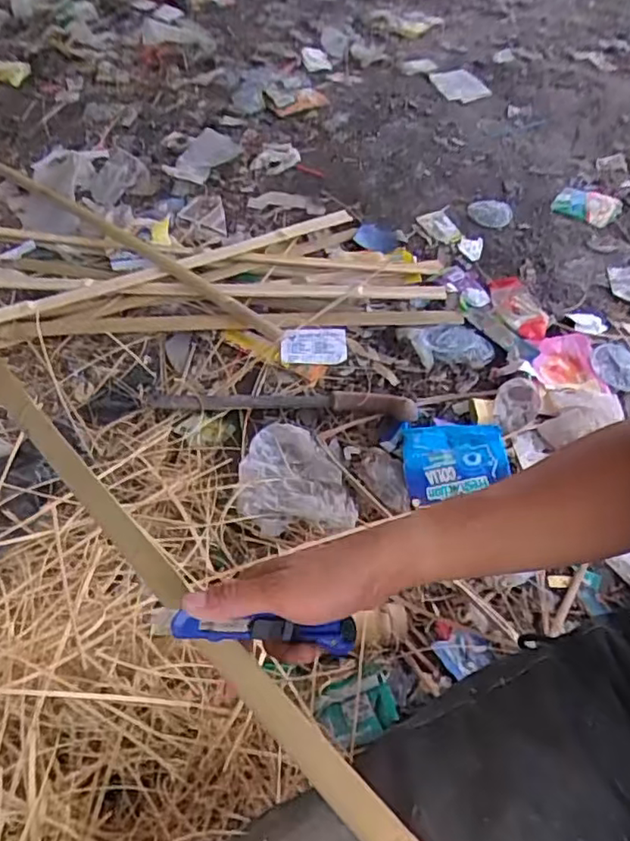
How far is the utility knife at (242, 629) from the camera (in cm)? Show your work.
Opposite edges: (151, 628), (355, 637)
True span parallel to the image plane ~ 14.2 cm
Span in the image = sqrt((355 - 151)**2 + (637 - 628)**2) = 204 px
Focal length ~ 610 px
Depth = focal length * true span / span in the image = 610 * 14.2 / 204 = 42.5 cm
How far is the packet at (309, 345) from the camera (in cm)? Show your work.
Opposite edges: (279, 347), (347, 347)
True span parallel to the image plane ~ 11.2 cm
Span in the image = 347 - 279 = 68 px
Depth = focal length * true span / span in the image = 610 * 11.2 / 68 = 100.5 cm
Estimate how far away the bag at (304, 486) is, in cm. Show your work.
Opposite edges: (236, 500), (354, 500)
True span parallel to the image plane ~ 16.2 cm
Span in the image = 354 - 236 = 118 px
Depth = focal length * true span / span in the image = 610 * 16.2 / 118 = 83.7 cm
